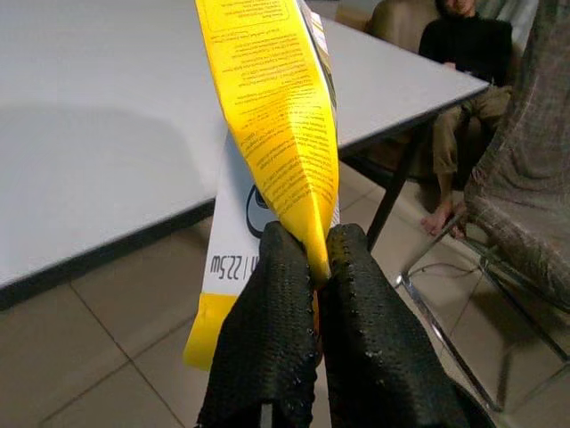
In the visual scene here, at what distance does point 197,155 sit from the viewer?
0.928ft

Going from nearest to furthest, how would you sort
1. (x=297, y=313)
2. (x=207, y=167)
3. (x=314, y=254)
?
(x=297, y=313) → (x=314, y=254) → (x=207, y=167)

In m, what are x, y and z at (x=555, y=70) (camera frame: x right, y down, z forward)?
(0.599, -0.306, 0.792)

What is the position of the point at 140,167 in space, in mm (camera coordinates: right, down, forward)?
(-102, -30, 258)

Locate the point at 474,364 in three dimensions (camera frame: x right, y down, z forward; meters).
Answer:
(0.526, 0.425, 0.988)

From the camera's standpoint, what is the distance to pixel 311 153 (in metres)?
0.104

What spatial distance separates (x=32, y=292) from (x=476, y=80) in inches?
27.10

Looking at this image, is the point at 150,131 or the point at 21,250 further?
the point at 150,131

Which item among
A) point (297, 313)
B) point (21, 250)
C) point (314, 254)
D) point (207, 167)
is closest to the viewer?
point (297, 313)

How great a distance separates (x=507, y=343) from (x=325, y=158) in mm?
1227

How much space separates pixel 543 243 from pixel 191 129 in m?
0.814

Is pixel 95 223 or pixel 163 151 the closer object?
pixel 95 223

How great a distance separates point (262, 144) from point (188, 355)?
85 mm

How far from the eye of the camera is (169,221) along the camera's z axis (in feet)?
0.741

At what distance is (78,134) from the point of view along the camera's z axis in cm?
27.4

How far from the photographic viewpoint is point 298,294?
2.65 inches

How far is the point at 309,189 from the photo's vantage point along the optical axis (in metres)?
0.095

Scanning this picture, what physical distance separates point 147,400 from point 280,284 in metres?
0.882

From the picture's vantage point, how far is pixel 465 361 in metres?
0.991

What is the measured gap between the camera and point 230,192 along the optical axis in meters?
0.159

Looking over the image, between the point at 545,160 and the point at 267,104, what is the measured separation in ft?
3.413

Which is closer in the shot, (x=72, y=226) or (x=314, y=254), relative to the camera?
(x=314, y=254)

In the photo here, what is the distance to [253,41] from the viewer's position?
123 mm
